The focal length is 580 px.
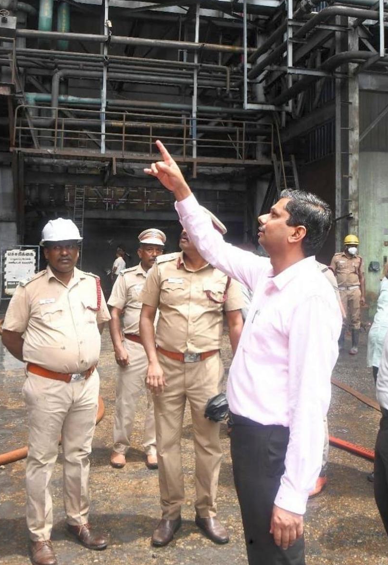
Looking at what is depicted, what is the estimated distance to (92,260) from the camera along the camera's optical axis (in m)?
18.3

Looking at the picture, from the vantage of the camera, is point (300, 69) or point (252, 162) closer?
point (300, 69)

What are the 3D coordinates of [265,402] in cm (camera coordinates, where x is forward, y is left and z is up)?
(221, -27, -45)

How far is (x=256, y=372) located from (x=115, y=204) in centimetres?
1494

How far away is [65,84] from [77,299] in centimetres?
1448

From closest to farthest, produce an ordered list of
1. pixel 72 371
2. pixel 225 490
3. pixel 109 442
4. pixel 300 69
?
pixel 72 371 → pixel 225 490 → pixel 109 442 → pixel 300 69

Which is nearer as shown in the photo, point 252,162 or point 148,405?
point 148,405

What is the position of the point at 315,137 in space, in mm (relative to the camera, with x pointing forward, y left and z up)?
(14015, -3000, 3592)

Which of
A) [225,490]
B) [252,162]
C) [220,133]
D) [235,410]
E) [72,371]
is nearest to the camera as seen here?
[235,410]

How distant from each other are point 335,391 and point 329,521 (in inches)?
141

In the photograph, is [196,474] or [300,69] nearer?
[196,474]

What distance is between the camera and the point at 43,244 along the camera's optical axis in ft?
11.8

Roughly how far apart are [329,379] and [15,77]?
43.2 ft

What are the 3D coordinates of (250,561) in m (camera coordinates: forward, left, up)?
(2.34, -0.22, -1.09)

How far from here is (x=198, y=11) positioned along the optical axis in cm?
1538

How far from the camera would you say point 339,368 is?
898 cm

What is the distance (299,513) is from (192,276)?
210 cm

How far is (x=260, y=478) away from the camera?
7.39ft

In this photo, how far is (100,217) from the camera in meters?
16.8

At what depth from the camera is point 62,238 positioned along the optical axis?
3600 millimetres

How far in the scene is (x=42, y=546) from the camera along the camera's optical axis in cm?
356

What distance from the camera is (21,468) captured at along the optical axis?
4976 mm

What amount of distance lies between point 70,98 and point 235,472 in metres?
14.2
